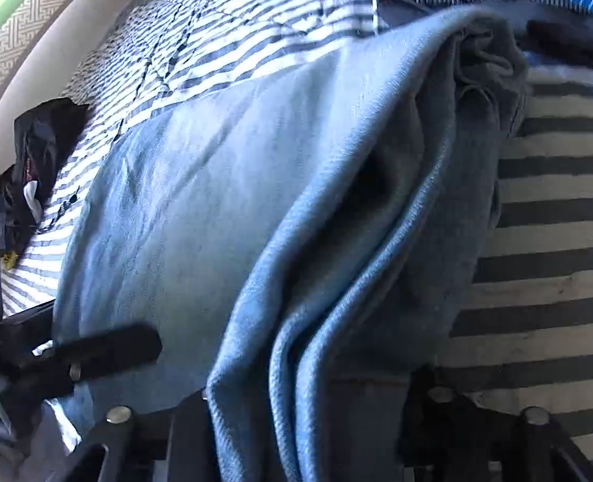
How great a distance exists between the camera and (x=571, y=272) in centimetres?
9.8

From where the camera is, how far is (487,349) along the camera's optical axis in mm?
108

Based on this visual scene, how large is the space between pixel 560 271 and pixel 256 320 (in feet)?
0.392

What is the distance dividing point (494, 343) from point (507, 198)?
6.3 cm

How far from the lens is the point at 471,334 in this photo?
113 mm

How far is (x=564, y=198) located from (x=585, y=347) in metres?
0.065

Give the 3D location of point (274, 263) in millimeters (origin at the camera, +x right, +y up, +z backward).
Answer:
(-5, -5, -76)

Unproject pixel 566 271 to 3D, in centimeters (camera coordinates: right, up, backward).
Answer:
(11.0, -1.2, -9.9)

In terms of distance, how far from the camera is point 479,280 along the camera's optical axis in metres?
0.117

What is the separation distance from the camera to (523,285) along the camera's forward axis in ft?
0.352

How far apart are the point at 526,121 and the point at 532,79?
0.031m

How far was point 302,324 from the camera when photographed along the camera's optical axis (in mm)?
73

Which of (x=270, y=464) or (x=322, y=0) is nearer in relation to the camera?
(x=270, y=464)

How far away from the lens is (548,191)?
0.364 ft

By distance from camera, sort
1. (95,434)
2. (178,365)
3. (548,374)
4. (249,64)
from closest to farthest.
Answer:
(95,434) → (548,374) → (178,365) → (249,64)

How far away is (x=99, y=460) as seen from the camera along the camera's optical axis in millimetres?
56

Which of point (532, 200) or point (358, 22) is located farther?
point (358, 22)
